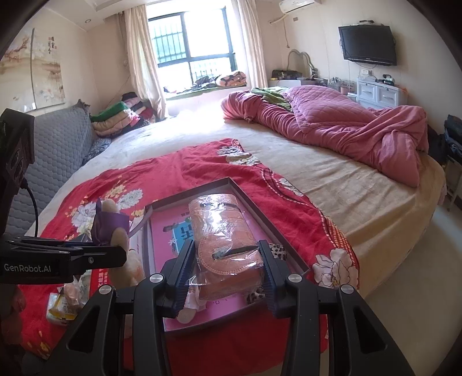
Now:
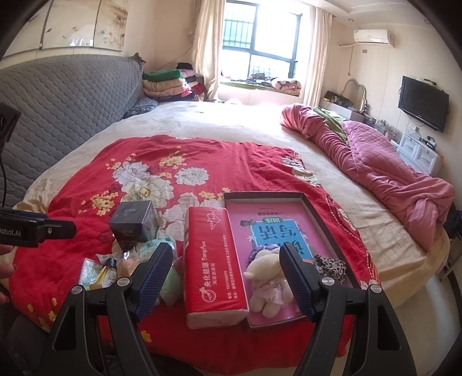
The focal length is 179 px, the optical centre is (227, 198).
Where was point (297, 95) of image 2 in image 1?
[245, 84]
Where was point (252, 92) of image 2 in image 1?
[200, 98]
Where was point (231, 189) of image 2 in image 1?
[160, 199]
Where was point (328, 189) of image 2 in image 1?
[270, 163]
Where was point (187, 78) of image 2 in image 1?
[133, 107]
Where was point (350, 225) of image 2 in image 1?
[295, 192]
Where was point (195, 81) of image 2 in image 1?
[142, 107]
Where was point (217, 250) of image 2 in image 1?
hidden
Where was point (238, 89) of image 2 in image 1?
[186, 99]
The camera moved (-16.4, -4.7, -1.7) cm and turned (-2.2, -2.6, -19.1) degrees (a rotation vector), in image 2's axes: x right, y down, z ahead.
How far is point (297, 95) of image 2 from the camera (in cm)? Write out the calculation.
Same point in image 1: (245, 84)
Lens distortion: too large to triangulate
Estimated depth ≈ 261.1 cm
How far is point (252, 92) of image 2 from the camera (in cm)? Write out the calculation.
Same point in image 1: (200, 98)
Lens distortion: too large to triangulate
Estimated depth ≈ 256.6 cm
